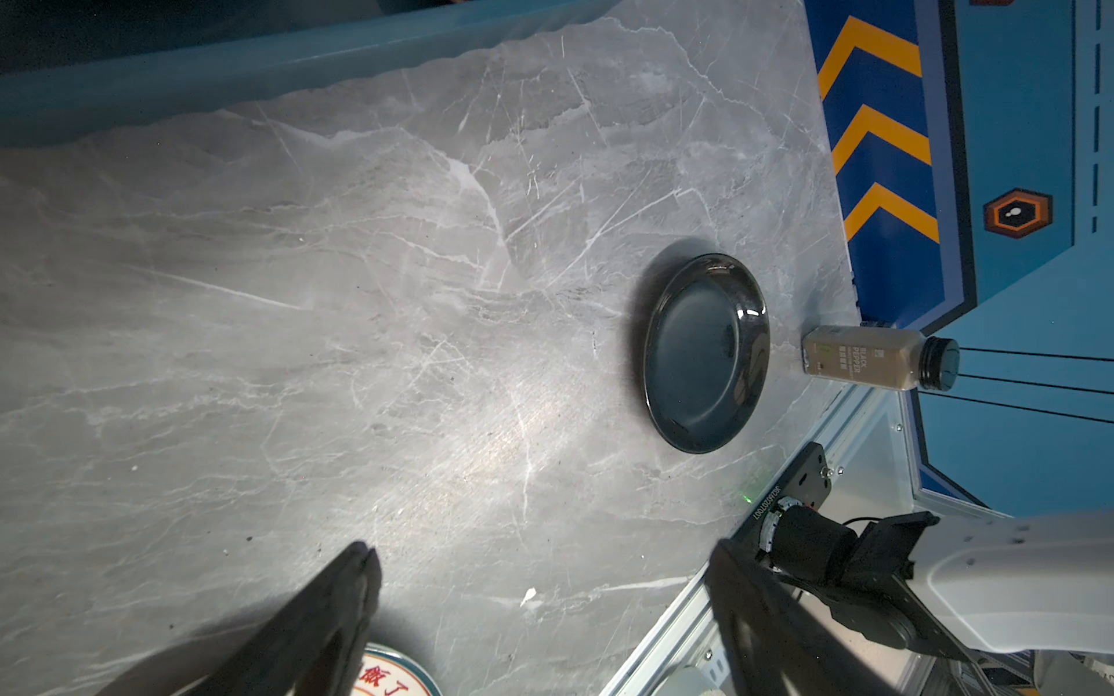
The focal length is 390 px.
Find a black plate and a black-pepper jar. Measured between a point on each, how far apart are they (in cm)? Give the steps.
Black plate: pixel (705, 355), depth: about 33.2 cm
Black-pepper jar: pixel (868, 358), depth: about 35.8 cm
Offset in the image plane: about 16.0 cm
Depth offset = 35.8 - 33.2 = 2.6 cm
Straight-line distance = sqrt(offset in the image plane^2 + depth offset^2) = sqrt(16.0^2 + 2.6^2) = 16.2 cm
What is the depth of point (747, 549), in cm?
38.2
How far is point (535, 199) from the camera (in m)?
0.25
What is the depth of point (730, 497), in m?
0.37
